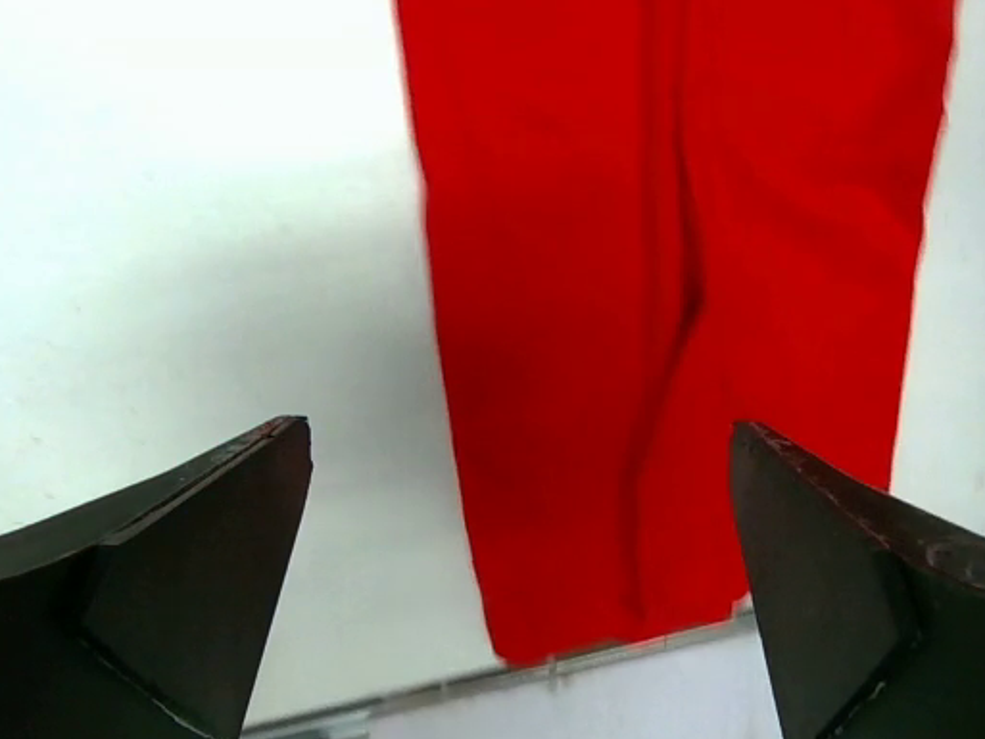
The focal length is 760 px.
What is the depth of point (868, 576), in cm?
8.5
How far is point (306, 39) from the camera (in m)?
0.26
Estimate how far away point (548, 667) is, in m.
0.37
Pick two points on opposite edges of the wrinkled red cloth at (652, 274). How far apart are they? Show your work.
True size ≈ 20.5 cm
Edges: (431, 274), (912, 274)
Size in pixels = 912 - 431 = 481 px
